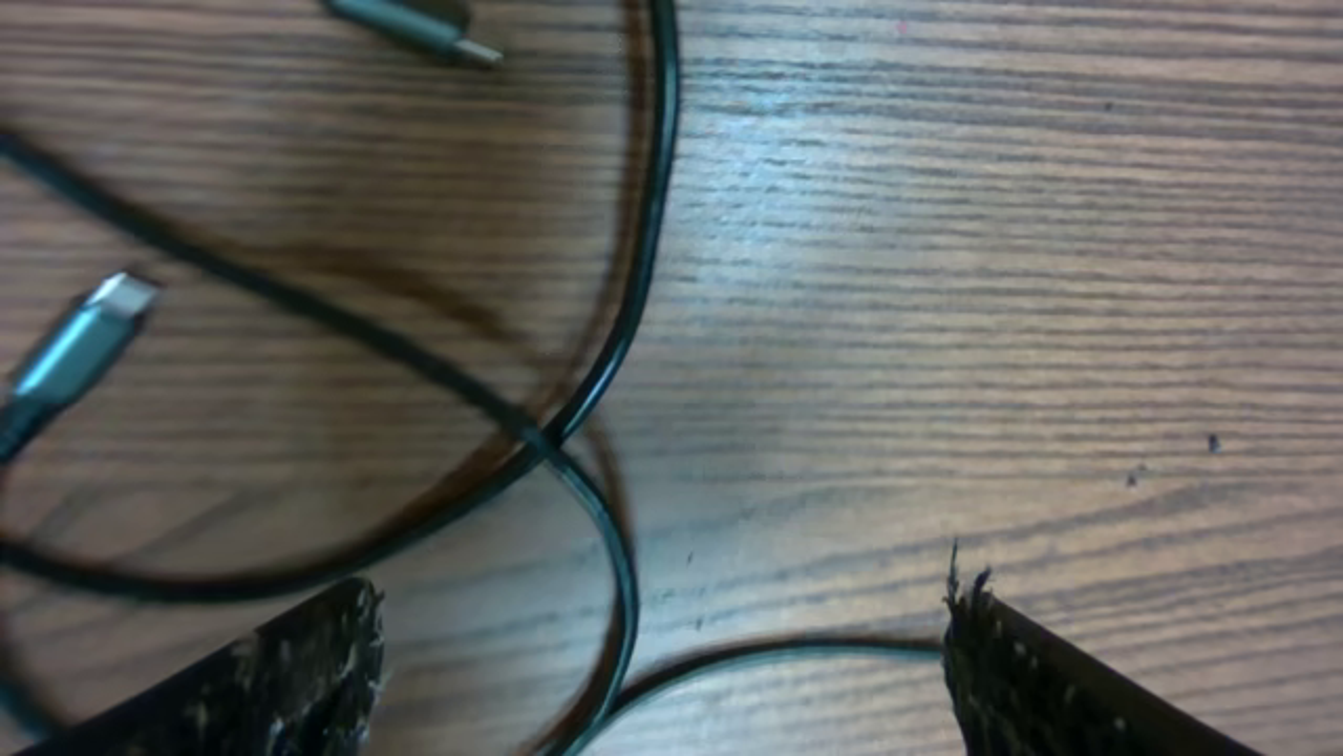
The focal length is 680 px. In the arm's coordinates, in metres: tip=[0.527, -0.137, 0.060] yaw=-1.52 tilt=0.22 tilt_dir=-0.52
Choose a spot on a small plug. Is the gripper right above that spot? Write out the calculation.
Small plug: pixel (427, 30)
Going straight down, the gripper lands at: (637, 454)
Error right in the image ≈ -0.038 m
Error up in the image ≈ 0.086 m
Image right, in the arm's axes = (cos(yaw), sin(yaw)) = (cos(-1.52), sin(-1.52)) = (0.051, -0.999)
Image up, in the arm's axes = (-sin(yaw), cos(yaw)) = (0.999, 0.051)
Move = error right · image right + error up · image up = -0.038 · (0.051, -0.999) + 0.086 · (0.999, 0.051) = (0.084, 0.042) m
Target = tip + move = (0.527, -0.137) + (0.084, 0.042) = (0.611, -0.095) m
Distance to move = √(0.084² + 0.042²) = 0.094 m
Lined up (within 0.02 m)? 0.094 ≥ 0.02, so no
